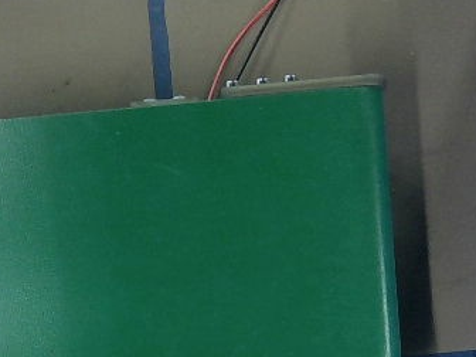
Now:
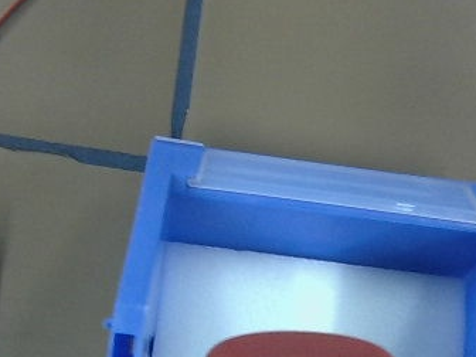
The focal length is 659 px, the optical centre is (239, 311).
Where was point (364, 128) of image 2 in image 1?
out of view
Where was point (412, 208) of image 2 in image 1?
out of view
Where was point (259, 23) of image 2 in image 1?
out of view
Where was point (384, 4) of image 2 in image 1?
out of view
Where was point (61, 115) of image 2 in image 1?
out of view
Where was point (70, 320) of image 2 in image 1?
out of view
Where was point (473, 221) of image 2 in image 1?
out of view
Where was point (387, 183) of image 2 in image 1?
out of view
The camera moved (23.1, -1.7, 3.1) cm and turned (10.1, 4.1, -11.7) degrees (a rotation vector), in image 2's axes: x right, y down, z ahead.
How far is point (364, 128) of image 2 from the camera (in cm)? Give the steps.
Same point in image 1: out of view, so can't triangulate
Estimated depth ≈ 40.7 cm
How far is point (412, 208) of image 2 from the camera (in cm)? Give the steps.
Same point in image 1: out of view, so can't triangulate
Estimated depth ≈ 33.7 cm
